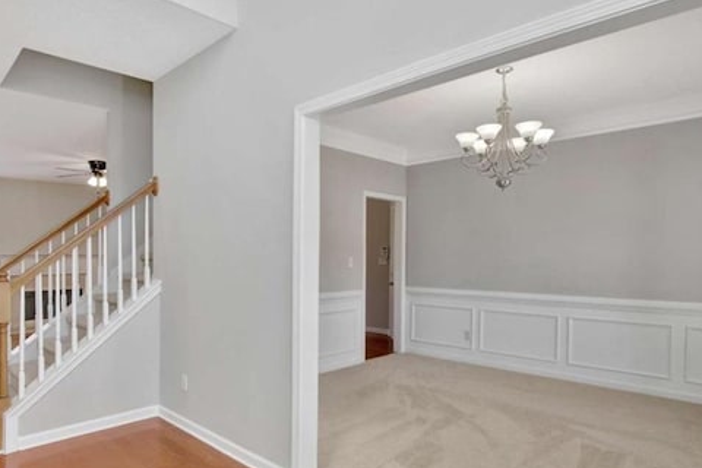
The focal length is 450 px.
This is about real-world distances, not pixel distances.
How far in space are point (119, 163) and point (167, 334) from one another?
1.81 metres

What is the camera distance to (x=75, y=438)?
3.08 metres

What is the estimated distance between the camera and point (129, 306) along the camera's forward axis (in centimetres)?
346

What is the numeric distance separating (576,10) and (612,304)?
3.86 m

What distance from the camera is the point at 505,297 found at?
5385mm

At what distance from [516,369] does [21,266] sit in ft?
23.0

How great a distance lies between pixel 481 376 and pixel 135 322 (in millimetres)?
3534

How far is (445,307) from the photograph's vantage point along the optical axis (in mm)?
5868

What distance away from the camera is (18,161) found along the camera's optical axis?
6184mm

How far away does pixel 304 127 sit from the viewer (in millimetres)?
2556

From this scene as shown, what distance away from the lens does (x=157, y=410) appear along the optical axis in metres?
3.59

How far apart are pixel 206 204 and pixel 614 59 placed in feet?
10.1

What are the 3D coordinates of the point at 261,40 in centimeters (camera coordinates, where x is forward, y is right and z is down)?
(283, -57, -122)

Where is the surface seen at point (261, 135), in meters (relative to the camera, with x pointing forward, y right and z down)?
(2.81, -0.57, -0.62)

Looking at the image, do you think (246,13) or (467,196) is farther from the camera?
(467,196)

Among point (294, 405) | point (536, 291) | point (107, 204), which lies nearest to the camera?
point (294, 405)

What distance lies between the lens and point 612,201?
4.75 meters

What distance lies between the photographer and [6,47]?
9.47 ft

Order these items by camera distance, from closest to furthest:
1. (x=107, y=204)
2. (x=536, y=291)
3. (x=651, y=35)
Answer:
1. (x=651, y=35)
2. (x=107, y=204)
3. (x=536, y=291)

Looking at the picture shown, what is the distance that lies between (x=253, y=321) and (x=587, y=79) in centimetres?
319

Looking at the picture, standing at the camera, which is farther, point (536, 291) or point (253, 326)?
point (536, 291)

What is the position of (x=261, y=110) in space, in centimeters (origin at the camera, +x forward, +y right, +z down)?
(282, -57, -77)
